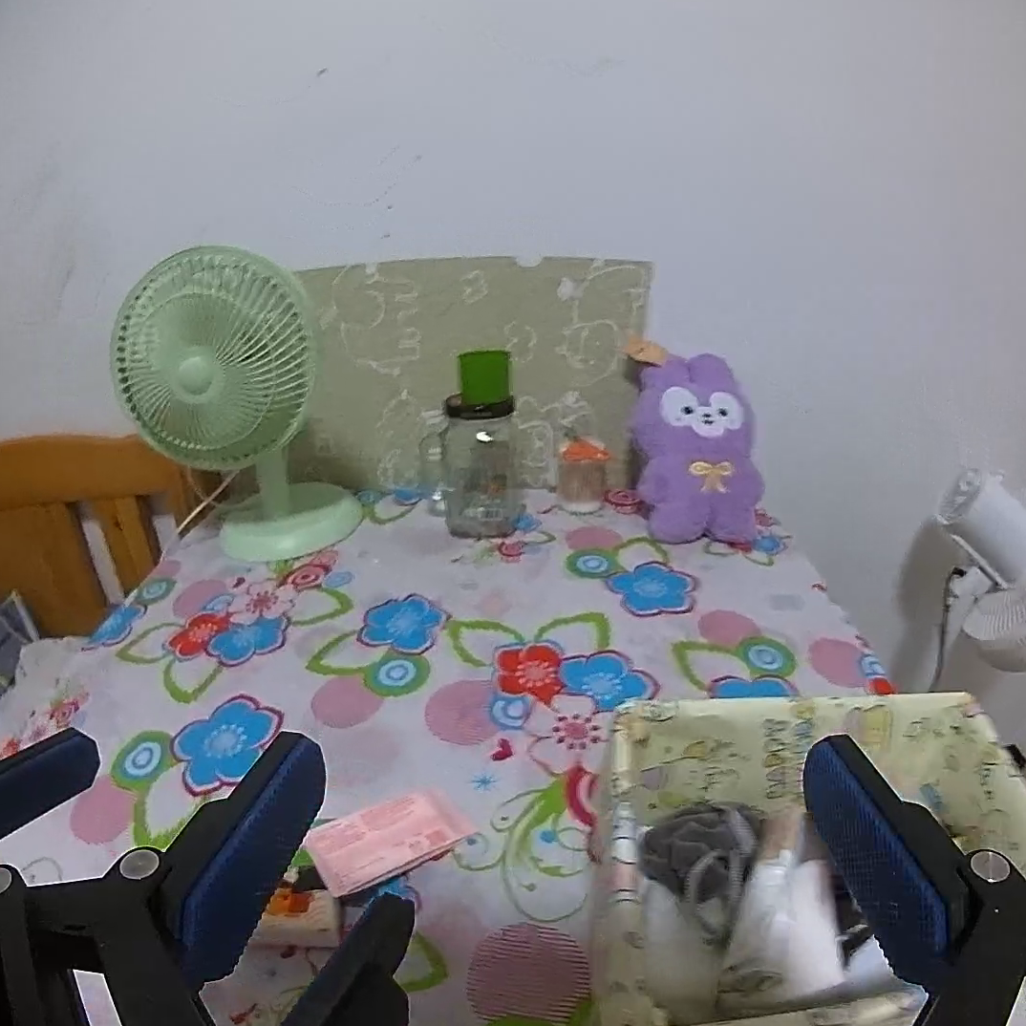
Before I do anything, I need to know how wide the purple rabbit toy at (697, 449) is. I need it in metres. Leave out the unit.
0.135
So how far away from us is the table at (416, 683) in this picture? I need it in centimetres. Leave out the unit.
40.9
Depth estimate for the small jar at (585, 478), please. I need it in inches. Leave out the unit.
25.0
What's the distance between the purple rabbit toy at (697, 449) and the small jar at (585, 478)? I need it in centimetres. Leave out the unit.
12.7
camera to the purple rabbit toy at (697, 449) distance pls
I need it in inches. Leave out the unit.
23.0
